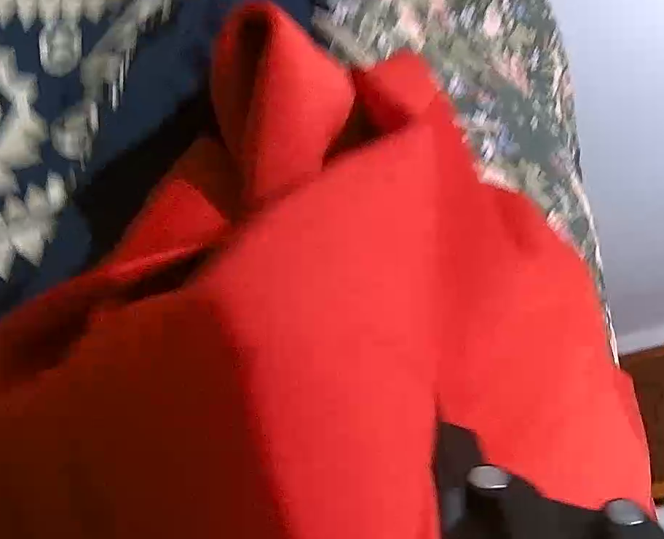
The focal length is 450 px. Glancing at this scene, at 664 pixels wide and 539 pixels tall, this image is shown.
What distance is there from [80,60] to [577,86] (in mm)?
1516

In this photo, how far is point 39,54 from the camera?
0.09 metres

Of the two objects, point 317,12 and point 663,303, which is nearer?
point 317,12

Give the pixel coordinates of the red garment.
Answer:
[242,393]

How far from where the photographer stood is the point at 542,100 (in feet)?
1.54

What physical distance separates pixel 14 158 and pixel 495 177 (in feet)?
0.80

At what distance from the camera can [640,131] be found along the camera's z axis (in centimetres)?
123.7

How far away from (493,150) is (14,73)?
0.860 feet

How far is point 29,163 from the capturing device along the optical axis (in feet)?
0.28

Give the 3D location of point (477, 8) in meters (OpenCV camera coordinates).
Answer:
(0.138, -0.260, 0.371)

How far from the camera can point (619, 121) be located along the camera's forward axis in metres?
1.25

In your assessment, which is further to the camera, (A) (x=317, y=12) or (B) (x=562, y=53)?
(B) (x=562, y=53)

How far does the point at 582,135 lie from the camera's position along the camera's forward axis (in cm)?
134.3

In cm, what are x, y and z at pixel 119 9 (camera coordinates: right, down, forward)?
(-6.5, -7.7, 10.6)

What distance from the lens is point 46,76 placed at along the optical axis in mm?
88

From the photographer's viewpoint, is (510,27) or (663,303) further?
(663,303)

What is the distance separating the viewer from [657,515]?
0.92 metres

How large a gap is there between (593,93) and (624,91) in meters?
0.11
